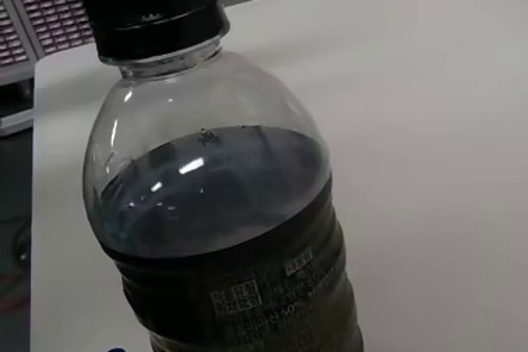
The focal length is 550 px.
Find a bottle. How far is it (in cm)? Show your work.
Location: (213, 201)
Endpoints: (100, 240), (329, 197)
Size in pixels = sqrt((329 - 100)**2 + (240 - 197)**2) = 233 px
Actual size ~ 6.1 cm
Depth = focal length * actual size / size in pixels = 550 * 6.1 / 233 = 14.4 cm
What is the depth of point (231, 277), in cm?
13.9
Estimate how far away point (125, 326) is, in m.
0.29
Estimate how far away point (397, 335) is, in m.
0.26
